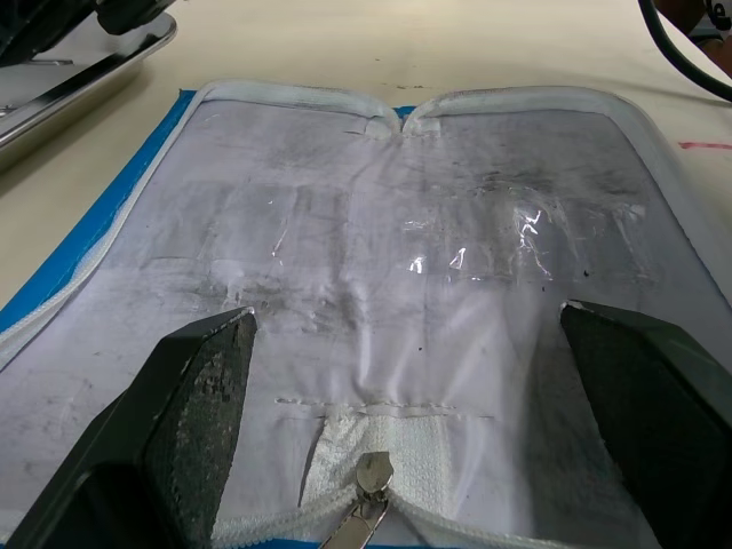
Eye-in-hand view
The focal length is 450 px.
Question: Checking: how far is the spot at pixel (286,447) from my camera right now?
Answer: 3.5 inches

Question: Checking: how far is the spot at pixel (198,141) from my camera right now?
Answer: 6.6 inches

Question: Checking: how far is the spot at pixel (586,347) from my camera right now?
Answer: 3.5 inches

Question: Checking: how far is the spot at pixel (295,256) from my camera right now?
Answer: 4.8 inches

